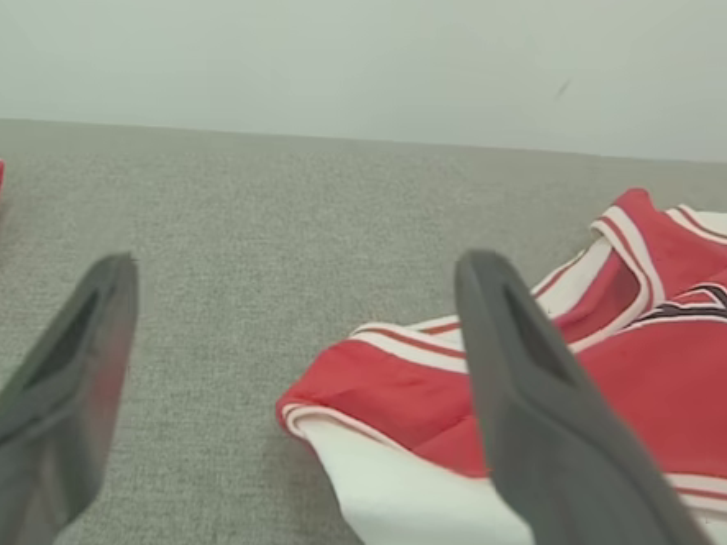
Q: How far does pixel 522,51 lie from the point of view of this shot?
A: about 27.5 in
Q: How far off is pixel 294,421 from whoever took this picture?
A: about 9.4 in
Q: Report the point-to-point distance between pixel 338,424 and pixel 522,51.
A: about 21.2 in
Q: What's the depth to pixel 178,18?
A: about 25.8 in
Q: Pixel 338,424 and pixel 317,324: which is further from the camera?
A: pixel 317,324
